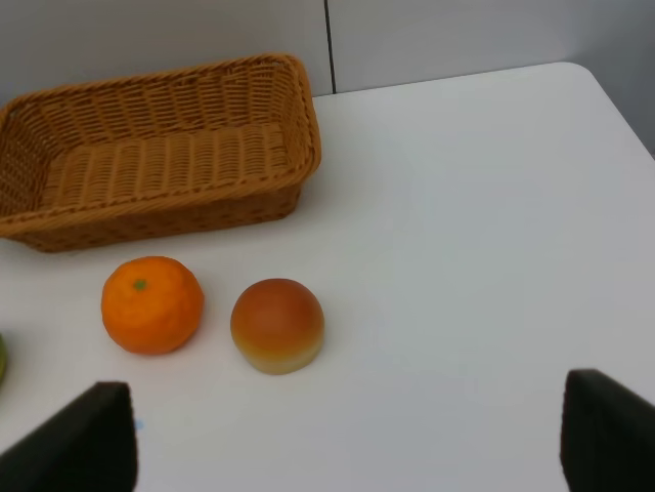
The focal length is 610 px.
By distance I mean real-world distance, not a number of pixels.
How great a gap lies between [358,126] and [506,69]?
179 mm

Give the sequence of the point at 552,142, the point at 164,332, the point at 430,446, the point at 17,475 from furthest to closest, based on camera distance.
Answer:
the point at 552,142 > the point at 164,332 > the point at 430,446 > the point at 17,475

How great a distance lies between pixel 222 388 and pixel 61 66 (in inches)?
15.23

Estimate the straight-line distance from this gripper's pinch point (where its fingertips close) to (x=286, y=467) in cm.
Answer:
29.1

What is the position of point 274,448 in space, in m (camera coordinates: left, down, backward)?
(0.033, 0.127, -0.399)

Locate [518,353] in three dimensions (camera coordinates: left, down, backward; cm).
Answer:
(-13.2, 7.0, -42.7)

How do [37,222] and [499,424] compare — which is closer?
[499,424]

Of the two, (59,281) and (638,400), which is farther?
(59,281)

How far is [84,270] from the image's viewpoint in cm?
52.8

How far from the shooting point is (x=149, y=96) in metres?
0.60

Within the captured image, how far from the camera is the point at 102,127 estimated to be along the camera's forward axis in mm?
612

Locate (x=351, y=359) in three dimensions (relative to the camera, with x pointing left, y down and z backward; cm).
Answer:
(-1.8, 7.7, -43.8)

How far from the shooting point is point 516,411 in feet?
1.31

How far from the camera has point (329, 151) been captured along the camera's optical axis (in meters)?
0.60

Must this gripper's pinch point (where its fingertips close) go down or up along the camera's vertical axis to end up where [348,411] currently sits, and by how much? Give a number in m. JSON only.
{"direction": "down", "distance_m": 0.076}

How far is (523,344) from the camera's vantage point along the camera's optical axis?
431 mm

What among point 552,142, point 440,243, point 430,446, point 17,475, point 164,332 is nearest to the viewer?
point 17,475

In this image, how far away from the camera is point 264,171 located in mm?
579

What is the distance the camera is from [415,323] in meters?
0.45

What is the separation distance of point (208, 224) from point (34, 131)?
20.6 cm

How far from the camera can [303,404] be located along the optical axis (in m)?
0.42

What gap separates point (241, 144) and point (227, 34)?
0.350ft

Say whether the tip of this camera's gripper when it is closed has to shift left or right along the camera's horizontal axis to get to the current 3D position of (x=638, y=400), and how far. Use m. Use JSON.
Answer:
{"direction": "right", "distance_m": 0.047}

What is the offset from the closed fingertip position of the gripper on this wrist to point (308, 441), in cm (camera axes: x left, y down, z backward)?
(1.6, 9.2, -28.0)

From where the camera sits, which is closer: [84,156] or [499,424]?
[499,424]

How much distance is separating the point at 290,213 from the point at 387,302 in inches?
5.19

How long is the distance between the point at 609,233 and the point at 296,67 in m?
0.31
